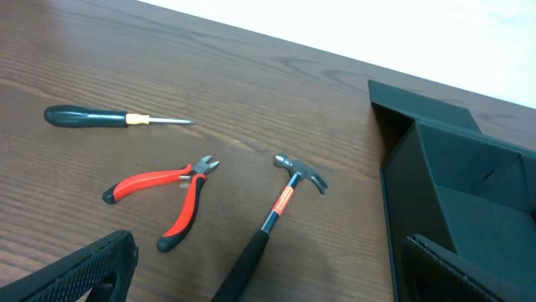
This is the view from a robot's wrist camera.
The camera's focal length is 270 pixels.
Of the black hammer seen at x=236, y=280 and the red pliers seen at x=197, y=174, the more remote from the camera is the red pliers.
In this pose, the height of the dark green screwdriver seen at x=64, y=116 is 2.1 centimetres.
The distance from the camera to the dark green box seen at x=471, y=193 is 34.2 centimetres.
